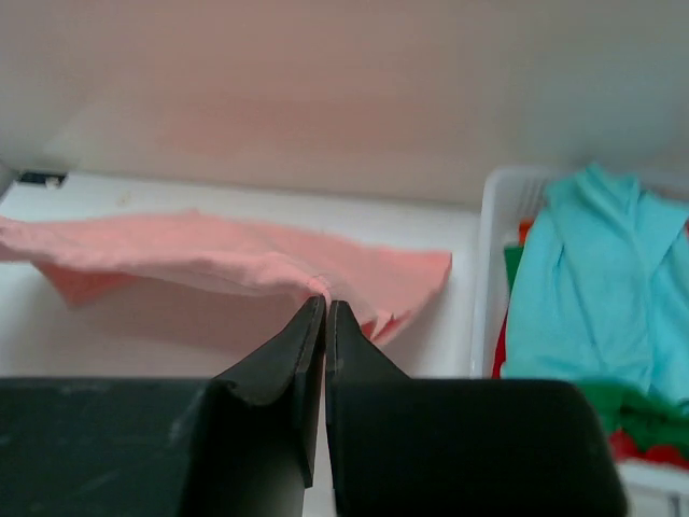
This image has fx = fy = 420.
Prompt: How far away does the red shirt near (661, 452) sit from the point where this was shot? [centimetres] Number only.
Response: 38.0

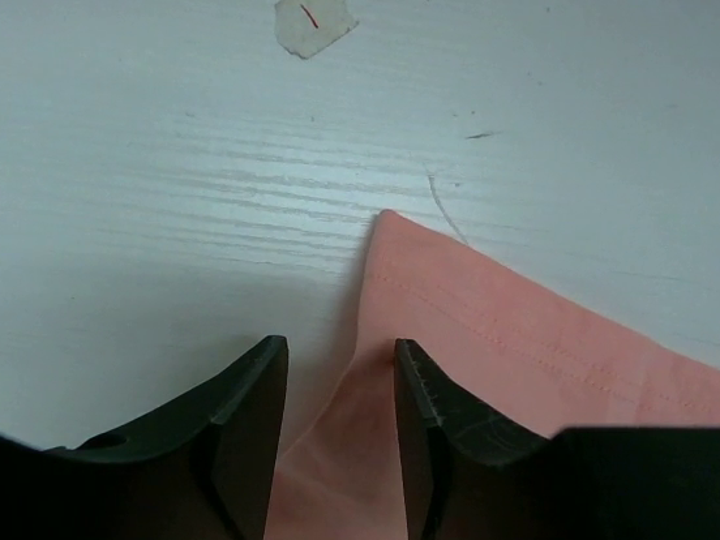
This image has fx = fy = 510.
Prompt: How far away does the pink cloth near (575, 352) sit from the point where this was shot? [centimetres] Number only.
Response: 19.0

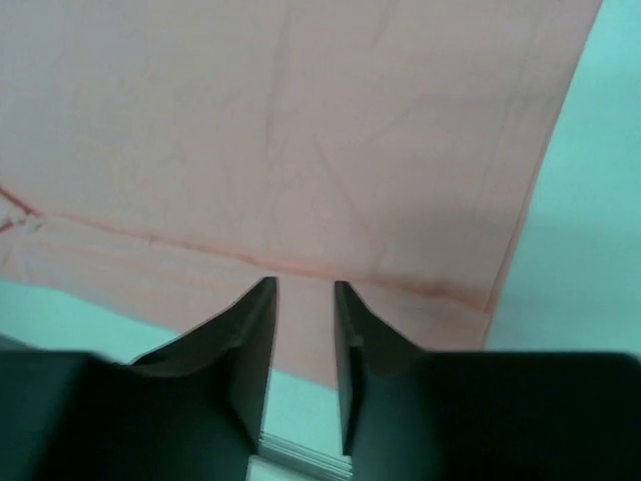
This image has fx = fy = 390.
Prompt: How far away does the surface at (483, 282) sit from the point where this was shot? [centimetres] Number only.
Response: 24.6

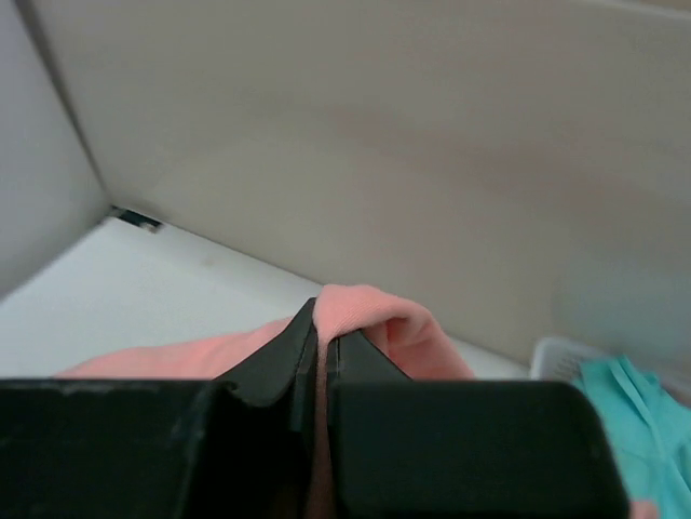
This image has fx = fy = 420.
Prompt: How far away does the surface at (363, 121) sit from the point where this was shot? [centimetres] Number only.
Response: 54.9

